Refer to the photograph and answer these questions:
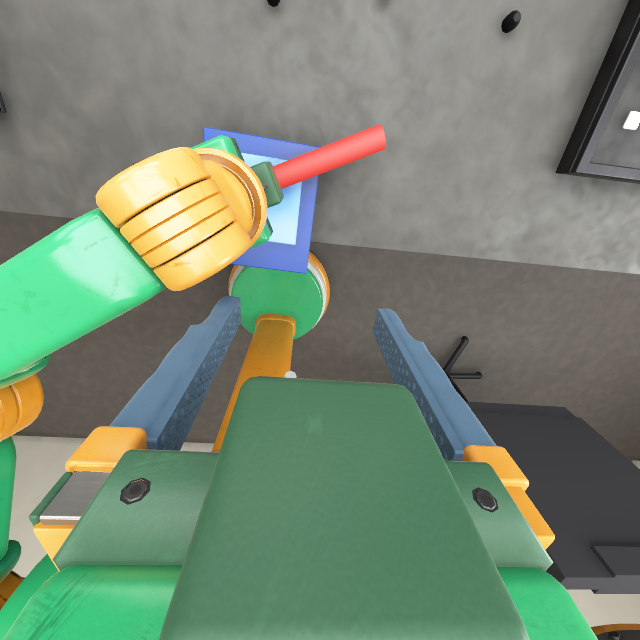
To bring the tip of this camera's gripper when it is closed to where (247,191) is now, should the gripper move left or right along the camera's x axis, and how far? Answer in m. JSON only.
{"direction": "left", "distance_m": 0.043}

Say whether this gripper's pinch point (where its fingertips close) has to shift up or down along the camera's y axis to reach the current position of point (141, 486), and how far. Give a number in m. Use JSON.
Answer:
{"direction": "down", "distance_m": 0.034}

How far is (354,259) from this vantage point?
1.20m

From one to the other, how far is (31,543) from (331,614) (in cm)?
189.5

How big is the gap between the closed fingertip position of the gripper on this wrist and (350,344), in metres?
1.24

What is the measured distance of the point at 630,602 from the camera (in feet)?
3.92

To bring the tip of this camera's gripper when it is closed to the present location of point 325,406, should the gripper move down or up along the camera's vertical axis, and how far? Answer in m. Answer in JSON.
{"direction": "down", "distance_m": 0.017}

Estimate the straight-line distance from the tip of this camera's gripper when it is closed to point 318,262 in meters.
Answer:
0.96

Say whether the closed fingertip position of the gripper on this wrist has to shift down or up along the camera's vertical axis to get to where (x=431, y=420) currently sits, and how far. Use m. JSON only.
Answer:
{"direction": "down", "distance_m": 0.037}

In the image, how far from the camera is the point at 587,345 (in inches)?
57.16

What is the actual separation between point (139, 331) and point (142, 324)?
44 millimetres

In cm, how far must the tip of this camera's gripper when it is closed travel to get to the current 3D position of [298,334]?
96.6

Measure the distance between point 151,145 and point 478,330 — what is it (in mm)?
1466

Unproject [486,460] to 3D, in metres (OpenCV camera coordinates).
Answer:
(0.045, 0.038, 0.075)

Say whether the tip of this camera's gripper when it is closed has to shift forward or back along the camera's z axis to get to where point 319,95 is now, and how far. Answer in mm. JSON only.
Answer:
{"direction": "forward", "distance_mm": 177}

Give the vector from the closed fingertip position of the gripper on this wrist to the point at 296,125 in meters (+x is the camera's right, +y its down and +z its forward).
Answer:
(-0.024, -0.248, 0.190)

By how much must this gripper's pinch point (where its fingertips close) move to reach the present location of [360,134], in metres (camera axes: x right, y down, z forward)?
(0.052, -0.206, 0.144)

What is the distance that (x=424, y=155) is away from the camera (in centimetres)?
37.9

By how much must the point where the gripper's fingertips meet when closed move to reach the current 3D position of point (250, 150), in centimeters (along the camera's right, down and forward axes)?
(-7.7, -20.0, 16.5)

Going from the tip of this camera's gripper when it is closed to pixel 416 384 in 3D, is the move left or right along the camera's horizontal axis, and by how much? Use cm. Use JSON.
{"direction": "right", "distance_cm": 4.4}
